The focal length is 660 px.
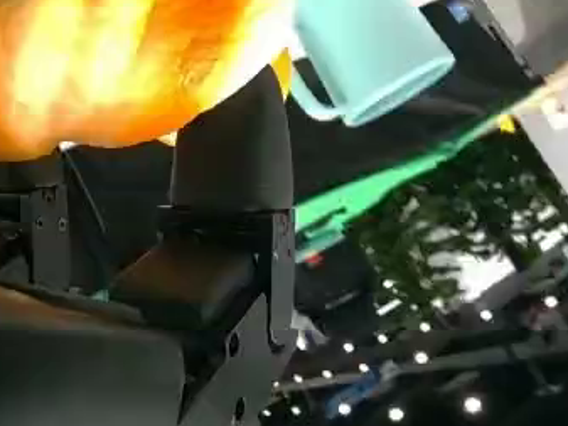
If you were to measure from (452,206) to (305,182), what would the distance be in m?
3.31

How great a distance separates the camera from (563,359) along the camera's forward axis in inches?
200.41

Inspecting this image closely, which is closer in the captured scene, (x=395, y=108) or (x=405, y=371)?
(x=395, y=108)

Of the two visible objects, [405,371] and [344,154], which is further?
[405,371]

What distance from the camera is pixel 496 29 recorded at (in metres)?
1.05

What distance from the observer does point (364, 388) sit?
5709mm

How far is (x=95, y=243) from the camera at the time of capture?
77.5cm

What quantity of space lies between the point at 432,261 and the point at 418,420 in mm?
1979

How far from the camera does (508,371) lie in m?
5.27

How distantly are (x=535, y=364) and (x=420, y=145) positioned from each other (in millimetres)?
4664

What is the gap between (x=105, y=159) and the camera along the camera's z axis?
2.677 ft

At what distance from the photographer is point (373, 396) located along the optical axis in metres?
5.67

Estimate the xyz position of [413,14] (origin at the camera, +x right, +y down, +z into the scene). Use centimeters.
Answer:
(8.0, -12.4, 41.9)

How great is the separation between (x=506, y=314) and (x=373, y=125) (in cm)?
462.1

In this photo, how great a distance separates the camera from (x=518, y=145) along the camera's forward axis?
4.00m

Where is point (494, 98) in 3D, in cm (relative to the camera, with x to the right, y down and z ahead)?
(30.7, -17.1, 101.6)

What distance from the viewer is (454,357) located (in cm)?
544.8

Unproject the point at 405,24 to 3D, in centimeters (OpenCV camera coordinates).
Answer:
(7.3, -11.6, 41.2)

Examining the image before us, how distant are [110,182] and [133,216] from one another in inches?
2.11

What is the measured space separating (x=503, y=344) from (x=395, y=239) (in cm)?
181.6
